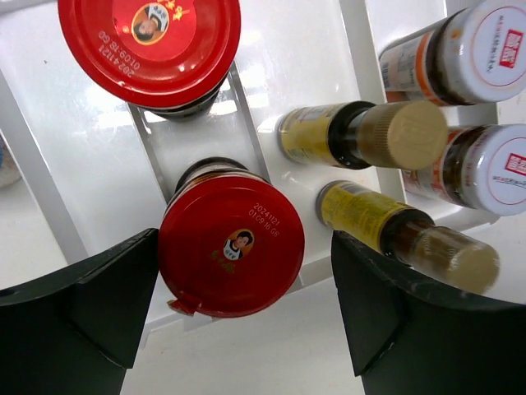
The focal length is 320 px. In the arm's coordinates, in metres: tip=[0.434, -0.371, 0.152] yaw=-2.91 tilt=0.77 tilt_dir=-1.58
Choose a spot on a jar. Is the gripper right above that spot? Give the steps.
Jar: pixel (479, 173)
Going straight down, the gripper lands at: (245, 236)
Error right in the image ≈ 0.159 m
Error up in the image ≈ 0.026 m
Image right, in the arm's axes = (cos(yaw), sin(yaw)) = (cos(-2.91), sin(-2.91)) = (-0.973, -0.230)
Image up, in the arm's axes = (-sin(yaw), cos(yaw)) = (0.230, -0.973)
Move = error right · image right + error up · image up = 0.159 · (-0.973, -0.230) + 0.026 · (0.230, -0.973) = (-0.149, -0.062) m
Target = tip + move = (0.434, -0.371) + (-0.149, -0.062) = (0.285, -0.433) m
Length of the move = √((-0.149)² + (-0.062)²) = 0.161 m
Lined up (within 0.02 m)? 0.161 ≥ 0.02, so no
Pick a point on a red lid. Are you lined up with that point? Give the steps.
Red lid: pixel (159, 53)
Going straight down, the gripper lands at: (245, 236)
Error right in the image ≈ -0.034 m
Error up in the image ≈ 0.076 m
Image right, in the arm's axes = (cos(yaw), sin(yaw)) = (cos(-2.91), sin(-2.91)) = (-0.973, -0.230)
Image up, in the arm's axes = (-sin(yaw), cos(yaw)) = (0.230, -0.973)
Move = error right · image right + error up · image up = -0.034 · (-0.973, -0.230) + 0.076 · (0.230, -0.973) = (0.051, -0.066) m
Target = tip + move = (0.434, -0.371) + (0.051, -0.066) = (0.485, -0.437) m
Length of the move = √(0.051² + (-0.066)²) = 0.083 m
Lined up (within 0.02 m)? 0.083 ≥ 0.02, so no
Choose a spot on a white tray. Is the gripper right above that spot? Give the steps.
White tray: pixel (103, 162)
Going straight down, the gripper lands at: (245, 236)
Error right in the image ≈ -0.088 m
Error up in the image ≈ 0.031 m
Image right, in the arm's axes = (cos(yaw), sin(yaw)) = (cos(-2.91), sin(-2.91)) = (-0.973, -0.230)
Image up, in the arm's axes = (-sin(yaw), cos(yaw)) = (0.230, -0.973)
Move = error right · image right + error up · image up = -0.088 · (-0.973, -0.230) + 0.031 · (0.230, -0.973) = (0.093, -0.010) m
Target = tip + move = (0.434, -0.371) + (0.093, -0.010) = (0.527, -0.381) m
Length of the move = √(0.093² + (-0.010)²) = 0.094 m
Lined up (within 0.02 m)? 0.094 ≥ 0.02, so no
